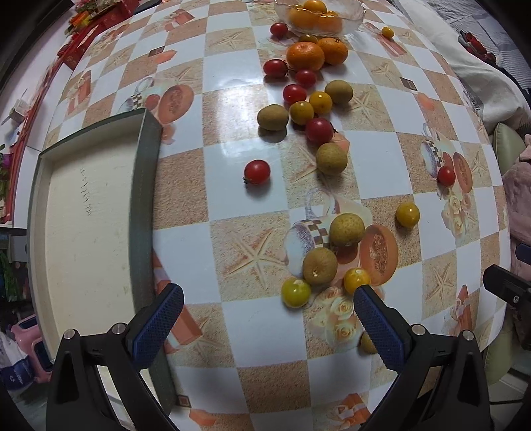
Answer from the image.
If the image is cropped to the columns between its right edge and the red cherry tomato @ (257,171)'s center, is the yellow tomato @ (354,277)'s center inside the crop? Yes
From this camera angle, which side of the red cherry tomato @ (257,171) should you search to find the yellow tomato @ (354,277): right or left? Right
